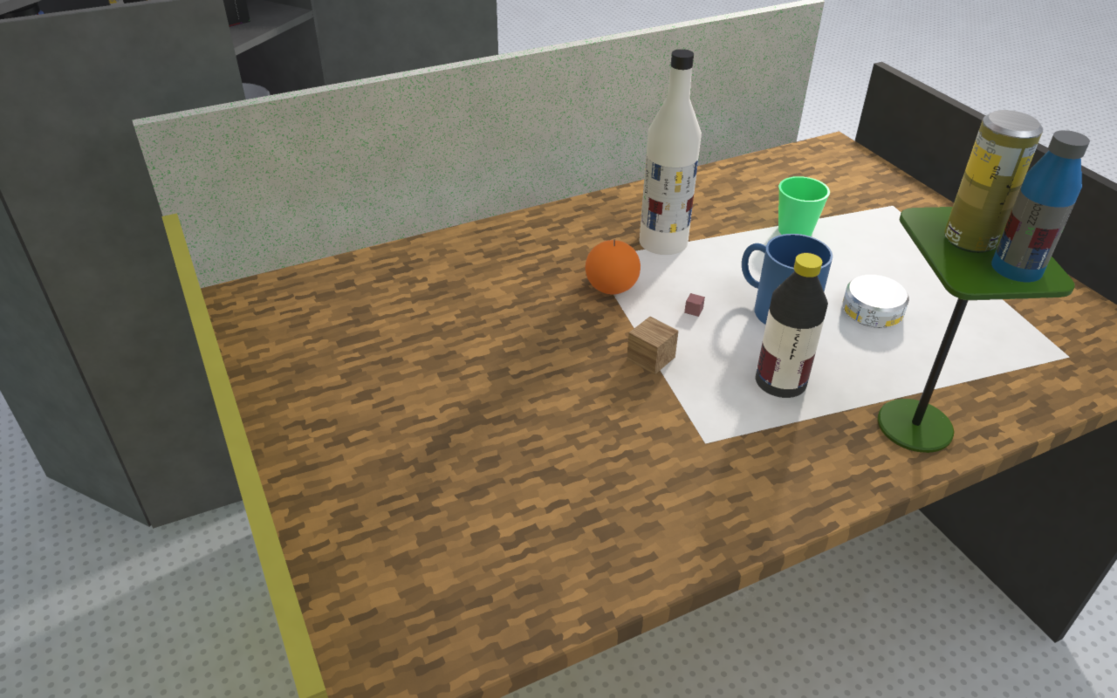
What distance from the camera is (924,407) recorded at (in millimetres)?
1050

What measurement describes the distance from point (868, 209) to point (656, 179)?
415 millimetres

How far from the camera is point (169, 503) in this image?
179.3cm

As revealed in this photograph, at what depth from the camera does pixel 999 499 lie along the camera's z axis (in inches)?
65.35

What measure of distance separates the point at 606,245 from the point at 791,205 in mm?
316

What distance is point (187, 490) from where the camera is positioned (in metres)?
1.792

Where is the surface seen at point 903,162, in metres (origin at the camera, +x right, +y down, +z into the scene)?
(0.640, -0.346, 1.640)

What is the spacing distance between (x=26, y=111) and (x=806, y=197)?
1.164 metres

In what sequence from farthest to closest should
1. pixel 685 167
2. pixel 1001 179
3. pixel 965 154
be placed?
pixel 965 154
pixel 685 167
pixel 1001 179

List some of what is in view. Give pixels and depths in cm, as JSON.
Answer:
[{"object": "block", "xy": [652, 345], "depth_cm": 112.2}, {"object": "cup", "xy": [800, 210], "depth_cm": 135.1}]

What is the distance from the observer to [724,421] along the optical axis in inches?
42.60

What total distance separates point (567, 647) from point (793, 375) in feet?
1.480

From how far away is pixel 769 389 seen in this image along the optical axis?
1.117 metres

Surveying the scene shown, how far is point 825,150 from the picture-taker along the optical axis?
64.01 inches

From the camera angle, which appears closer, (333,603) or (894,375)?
(333,603)

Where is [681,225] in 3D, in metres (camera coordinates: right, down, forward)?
(0.184, -0.186, 1.330)

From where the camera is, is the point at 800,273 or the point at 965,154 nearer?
the point at 800,273

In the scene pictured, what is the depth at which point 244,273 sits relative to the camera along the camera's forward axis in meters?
1.436
